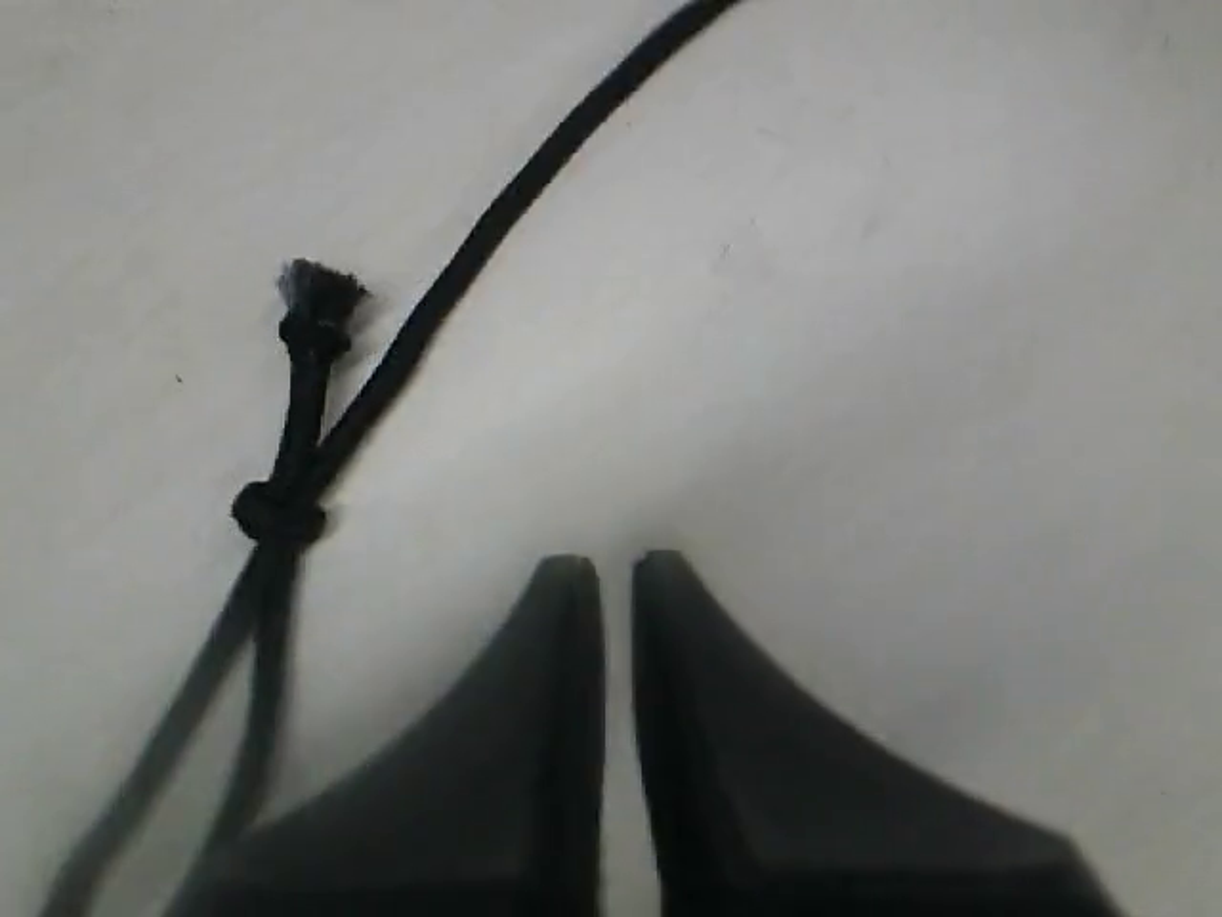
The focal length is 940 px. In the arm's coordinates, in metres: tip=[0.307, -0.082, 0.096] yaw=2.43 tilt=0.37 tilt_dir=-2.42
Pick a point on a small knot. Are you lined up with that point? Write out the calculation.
Small knot: pixel (264, 516)
Spot straight below the gripper: (588, 544)
Offset right in the picture: about -0.077 m
Offset up in the picture: about 0.009 m
Picture right, in the arm's axes = (cos(yaw), sin(yaw)) = (cos(2.43), sin(2.43)) = (-0.757, 0.653)
Picture up, in the arm's axes = (-sin(yaw), cos(yaw)) = (-0.653, -0.757)
Move = offset right * picture right + offset up * picture up = -0.077 * (-0.757, 0.653) + 0.009 * (-0.653, -0.757) = (0.052, -0.057) m
New position = tip + move = (0.307, -0.082) + (0.052, -0.057) = (0.359, -0.139) m
Distance to move = sqrt(0.052^2 + (-0.057)^2) = 0.077 m
Lined up (within 0.02 m)? 0.077 >= 0.02, so no
